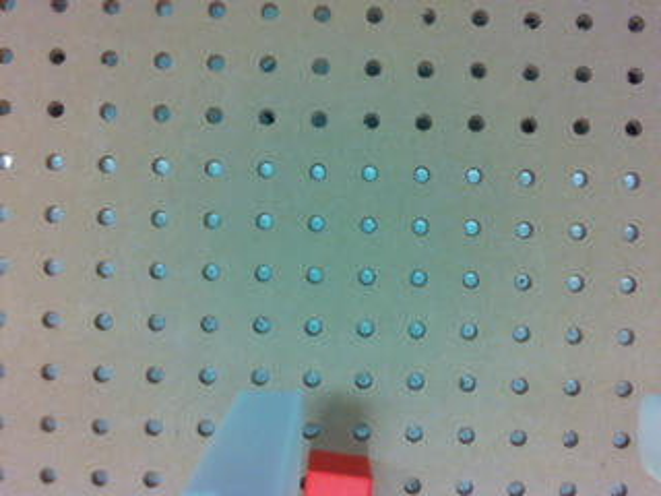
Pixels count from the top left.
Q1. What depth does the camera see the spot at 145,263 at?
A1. 0.31 m.

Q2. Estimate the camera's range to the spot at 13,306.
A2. 0.31 m.

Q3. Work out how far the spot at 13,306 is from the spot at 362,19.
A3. 0.22 m.

